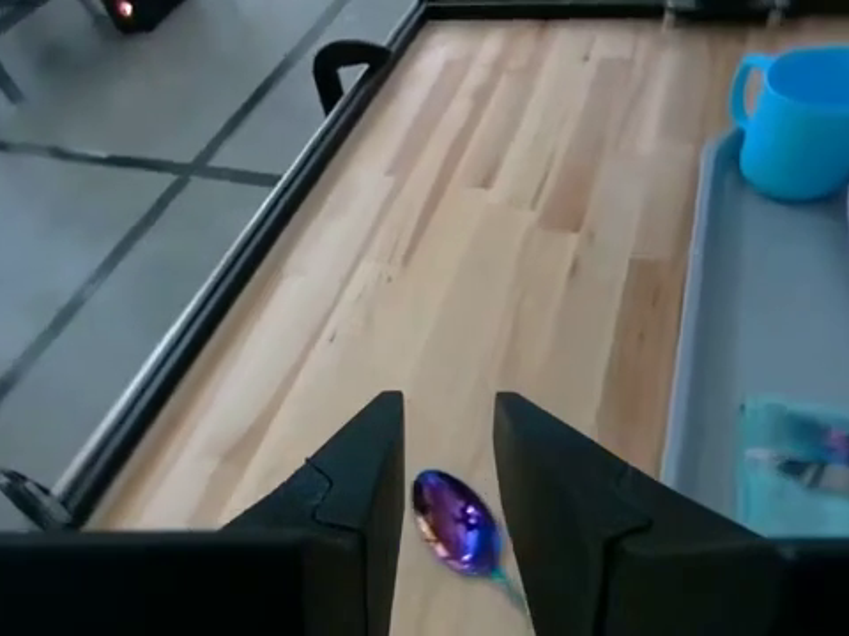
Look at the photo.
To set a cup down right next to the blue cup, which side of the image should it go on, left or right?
right
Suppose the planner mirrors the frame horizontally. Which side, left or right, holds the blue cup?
left
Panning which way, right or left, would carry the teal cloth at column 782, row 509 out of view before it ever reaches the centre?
left
